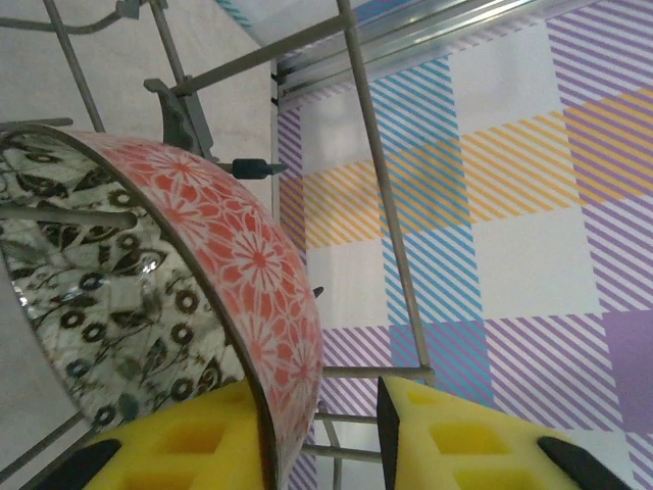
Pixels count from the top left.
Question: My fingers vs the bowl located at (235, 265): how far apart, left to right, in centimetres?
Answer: About 1.7 centimetres left.

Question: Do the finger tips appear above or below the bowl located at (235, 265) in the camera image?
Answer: The finger tips appear below the bowl located at (235, 265) in the camera image.

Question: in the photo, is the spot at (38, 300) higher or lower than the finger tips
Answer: The spot at (38, 300) is higher in the photo.

